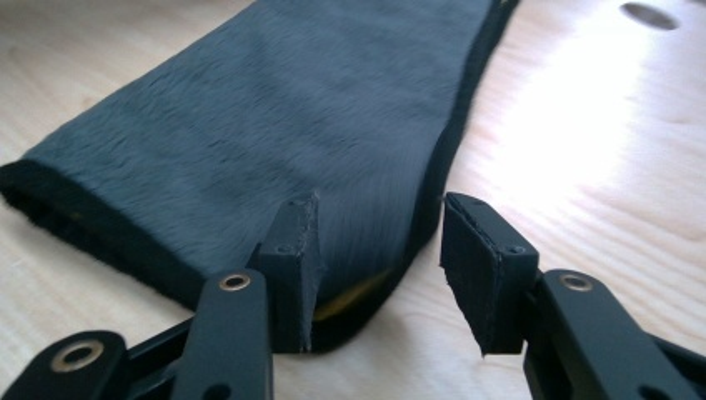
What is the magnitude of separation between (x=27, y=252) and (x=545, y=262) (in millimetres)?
198

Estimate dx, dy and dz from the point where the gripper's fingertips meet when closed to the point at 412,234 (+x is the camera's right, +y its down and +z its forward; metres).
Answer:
(0.015, 0.007, 0.031)

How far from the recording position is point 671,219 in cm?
17.9

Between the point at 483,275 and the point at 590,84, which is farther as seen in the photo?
the point at 590,84

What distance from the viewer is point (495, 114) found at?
0.211 meters

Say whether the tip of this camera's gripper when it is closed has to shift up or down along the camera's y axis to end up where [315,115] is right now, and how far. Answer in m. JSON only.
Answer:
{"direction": "up", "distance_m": 0.048}

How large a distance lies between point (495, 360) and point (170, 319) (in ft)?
0.360

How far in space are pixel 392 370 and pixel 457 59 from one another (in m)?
0.188

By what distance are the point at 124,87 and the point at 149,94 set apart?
13 mm

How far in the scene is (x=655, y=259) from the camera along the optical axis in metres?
0.162

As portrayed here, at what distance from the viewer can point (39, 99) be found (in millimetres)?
169

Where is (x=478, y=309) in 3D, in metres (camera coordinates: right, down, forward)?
(0.028, 0.024, 0.079)

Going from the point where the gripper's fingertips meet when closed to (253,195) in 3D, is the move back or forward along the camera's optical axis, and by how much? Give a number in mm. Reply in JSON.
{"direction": "forward", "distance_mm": 28}

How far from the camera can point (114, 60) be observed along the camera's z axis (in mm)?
193

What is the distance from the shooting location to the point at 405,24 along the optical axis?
24.1cm

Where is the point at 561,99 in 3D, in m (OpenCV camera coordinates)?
(0.134, -0.064, 0.230)

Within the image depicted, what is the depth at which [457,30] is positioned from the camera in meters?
0.247

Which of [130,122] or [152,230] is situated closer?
[152,230]

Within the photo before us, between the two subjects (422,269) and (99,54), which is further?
(99,54)

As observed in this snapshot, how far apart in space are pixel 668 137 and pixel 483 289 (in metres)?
0.228

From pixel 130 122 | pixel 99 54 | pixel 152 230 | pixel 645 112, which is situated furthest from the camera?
pixel 645 112

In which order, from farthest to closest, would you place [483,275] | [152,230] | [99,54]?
1. [99,54]
2. [152,230]
3. [483,275]

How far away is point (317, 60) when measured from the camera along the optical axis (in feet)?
0.676

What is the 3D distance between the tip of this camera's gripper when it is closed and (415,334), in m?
0.045

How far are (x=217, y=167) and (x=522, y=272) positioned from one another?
0.403ft

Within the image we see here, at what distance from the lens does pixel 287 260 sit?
7.0 centimetres

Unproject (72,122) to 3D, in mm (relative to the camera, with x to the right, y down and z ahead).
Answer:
(-122, -34, 157)
